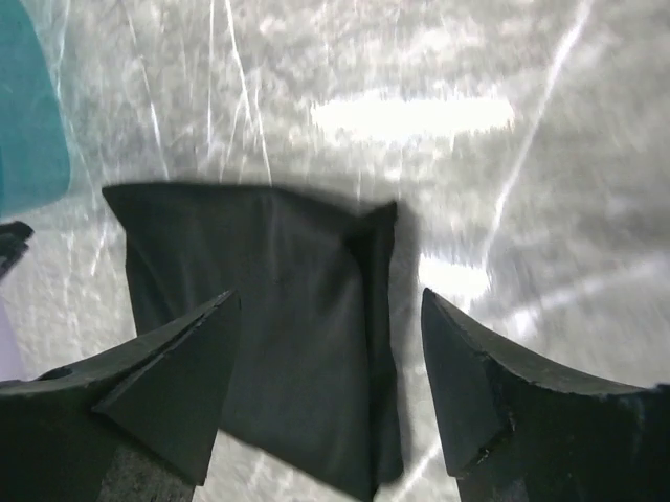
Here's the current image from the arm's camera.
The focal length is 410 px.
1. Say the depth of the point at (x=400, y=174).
210 millimeters.
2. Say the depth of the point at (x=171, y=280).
316 millimeters.
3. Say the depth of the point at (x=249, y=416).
331 millimeters.
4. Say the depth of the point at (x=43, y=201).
395 millimeters.
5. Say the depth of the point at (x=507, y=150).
179 millimeters.
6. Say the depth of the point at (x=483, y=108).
180 millimeters.
